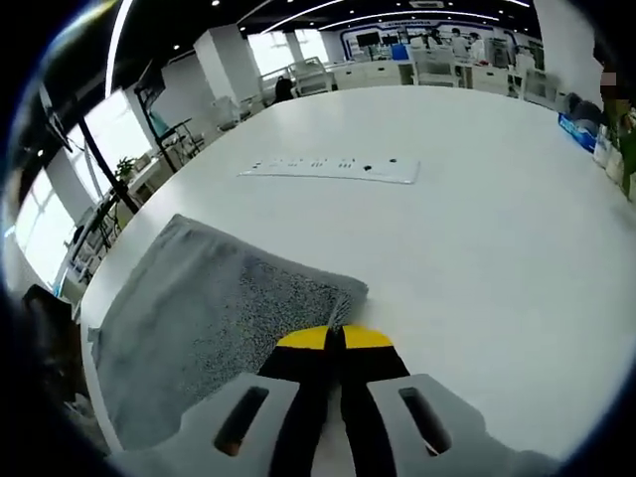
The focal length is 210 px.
- Depth estimate for the table near (477, 229), please.
- ~15.0 centimetres
- Determine the distance from the table near (477, 229) to the towel near (199, 318).
- ~25.5 centimetres
- Give the depth of the towel near (199, 318) relative to the camera.
- ~14.7 centimetres
- Let me know the depth of the spot at (231, 73).
- ~276.9 centimetres
- Is the white power strip near (333, 169) farther from the camera than the spot at (348, 219)?
- yes
- How far is the spot at (295, 238) from where the picture was taken?
- ~20.1 centimetres
- What distance is the spot at (188, 144) from the camera at?
- ~179.1 centimetres
